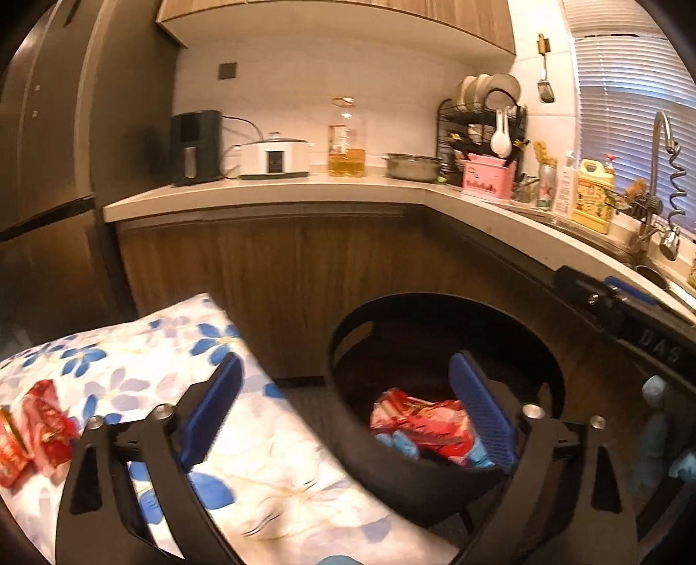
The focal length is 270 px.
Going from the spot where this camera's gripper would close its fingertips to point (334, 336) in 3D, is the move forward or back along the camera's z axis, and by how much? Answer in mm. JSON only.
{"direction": "forward", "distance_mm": 105}

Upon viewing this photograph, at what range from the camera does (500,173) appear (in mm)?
624

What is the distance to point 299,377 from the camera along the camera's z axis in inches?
38.74

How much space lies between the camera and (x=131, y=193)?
0.691 meters

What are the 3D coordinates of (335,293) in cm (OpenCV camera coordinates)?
(-3.3, 2.7, 83.8)

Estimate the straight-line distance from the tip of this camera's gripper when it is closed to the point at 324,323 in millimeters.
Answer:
762

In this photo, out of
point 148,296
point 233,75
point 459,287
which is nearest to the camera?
point 459,287

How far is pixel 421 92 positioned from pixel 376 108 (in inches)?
10.67

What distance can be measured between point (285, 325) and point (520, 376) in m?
0.731

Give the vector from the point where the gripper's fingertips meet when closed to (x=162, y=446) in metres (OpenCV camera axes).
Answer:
(-0.048, 0.008, -0.082)

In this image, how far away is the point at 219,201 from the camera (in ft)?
2.081

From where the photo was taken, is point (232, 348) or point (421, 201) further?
point (421, 201)

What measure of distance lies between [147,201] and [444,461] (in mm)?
868

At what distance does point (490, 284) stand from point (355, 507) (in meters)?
0.487

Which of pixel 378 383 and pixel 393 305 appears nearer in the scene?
pixel 393 305

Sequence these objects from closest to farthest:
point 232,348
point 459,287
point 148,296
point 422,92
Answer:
1. point 232,348
2. point 459,287
3. point 148,296
4. point 422,92

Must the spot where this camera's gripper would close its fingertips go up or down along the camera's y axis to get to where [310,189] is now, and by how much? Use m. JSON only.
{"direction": "up", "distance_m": 0.284}

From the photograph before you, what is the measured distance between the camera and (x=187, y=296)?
29.19 inches

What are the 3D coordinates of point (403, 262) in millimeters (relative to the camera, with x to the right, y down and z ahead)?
(180, -70, 838)

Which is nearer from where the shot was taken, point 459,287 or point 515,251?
point 515,251

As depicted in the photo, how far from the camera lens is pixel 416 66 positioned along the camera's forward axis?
998mm

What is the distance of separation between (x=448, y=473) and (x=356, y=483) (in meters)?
0.095

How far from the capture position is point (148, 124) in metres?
0.703

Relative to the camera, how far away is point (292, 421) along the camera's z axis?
9.35 inches

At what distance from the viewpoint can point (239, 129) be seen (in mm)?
1002

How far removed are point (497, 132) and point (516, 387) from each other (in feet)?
3.077

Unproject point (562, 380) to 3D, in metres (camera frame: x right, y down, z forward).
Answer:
(0.193, 0.086, 0.171)
